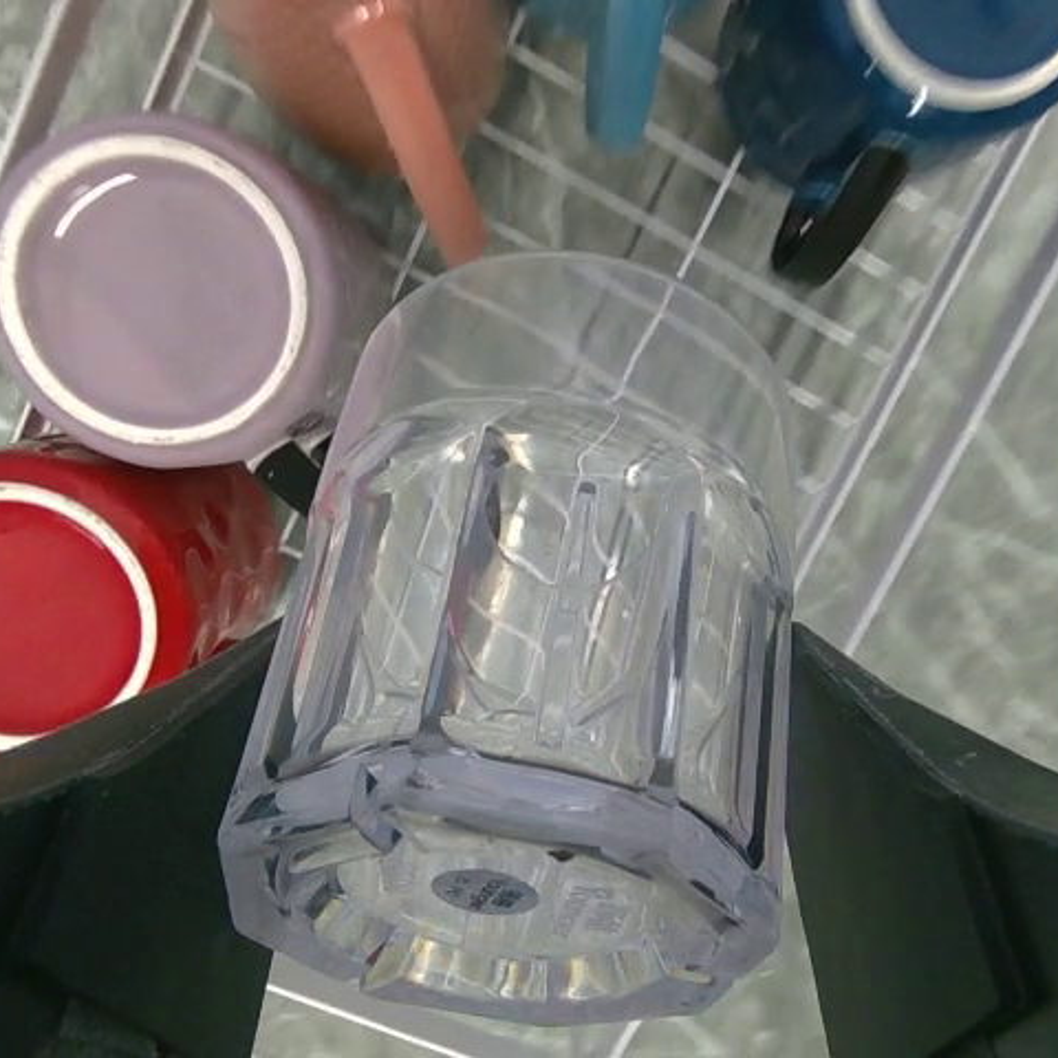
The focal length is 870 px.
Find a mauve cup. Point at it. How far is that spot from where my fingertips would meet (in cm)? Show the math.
Where the fingertips would meet: pixel (551, 637), depth ≈ 14.9 cm
Mauve cup: pixel (179, 307), depth ≈ 20.2 cm
Ahead = object depth − fingertip depth = 20.2 − 14.9 = 5.3 cm
Right of the fingertips ≈ -9.0 cm
Down from the fingertips ≈ -7.1 cm
Distance = √(ahead² + right² + down²) = √(5.3² + (-9.0)² + (-7.1)²) = 12.6 cm
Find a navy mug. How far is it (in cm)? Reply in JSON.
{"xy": [849, 98], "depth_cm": 21.9}
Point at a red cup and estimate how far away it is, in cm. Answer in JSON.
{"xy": [62, 578], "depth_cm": 21.2}
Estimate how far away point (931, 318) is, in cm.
35.4
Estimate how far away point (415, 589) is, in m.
0.10
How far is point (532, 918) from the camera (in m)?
0.10
